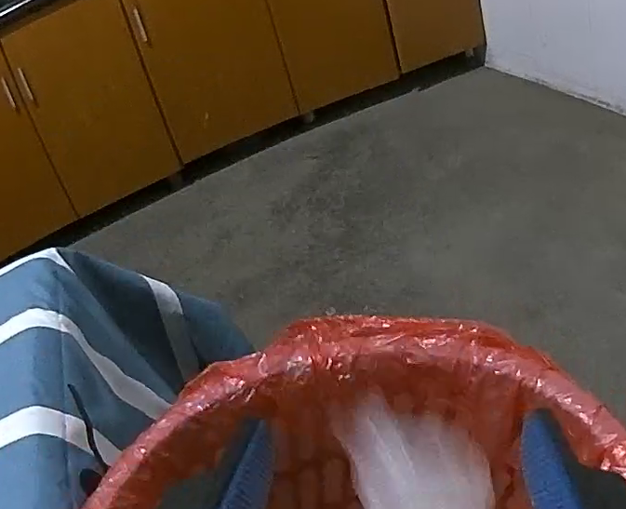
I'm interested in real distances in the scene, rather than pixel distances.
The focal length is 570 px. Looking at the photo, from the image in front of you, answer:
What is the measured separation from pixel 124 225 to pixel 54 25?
65.1cm

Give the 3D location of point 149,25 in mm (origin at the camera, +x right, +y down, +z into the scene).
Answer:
(-495, -664, 1545)

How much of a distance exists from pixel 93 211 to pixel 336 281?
3.091 ft

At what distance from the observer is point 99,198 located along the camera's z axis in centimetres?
172.9

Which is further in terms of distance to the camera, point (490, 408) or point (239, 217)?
point (239, 217)

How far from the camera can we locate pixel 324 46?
1.77m

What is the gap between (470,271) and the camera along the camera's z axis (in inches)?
43.87

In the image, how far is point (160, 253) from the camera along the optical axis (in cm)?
152.2

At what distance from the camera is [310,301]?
1.18m

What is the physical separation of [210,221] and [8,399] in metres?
1.24

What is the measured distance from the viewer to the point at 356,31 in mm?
1772

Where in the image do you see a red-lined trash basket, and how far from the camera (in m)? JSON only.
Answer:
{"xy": [401, 351], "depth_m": 0.300}

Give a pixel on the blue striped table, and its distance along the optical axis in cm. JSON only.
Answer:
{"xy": [29, 355], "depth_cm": 40.3}

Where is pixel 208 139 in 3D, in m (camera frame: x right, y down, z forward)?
(-0.334, -0.363, 1.778)

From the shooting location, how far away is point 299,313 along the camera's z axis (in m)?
1.16

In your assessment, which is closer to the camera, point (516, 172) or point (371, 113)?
point (516, 172)

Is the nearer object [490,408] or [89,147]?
[490,408]

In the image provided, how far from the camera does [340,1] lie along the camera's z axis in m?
1.71

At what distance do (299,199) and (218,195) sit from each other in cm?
30.0
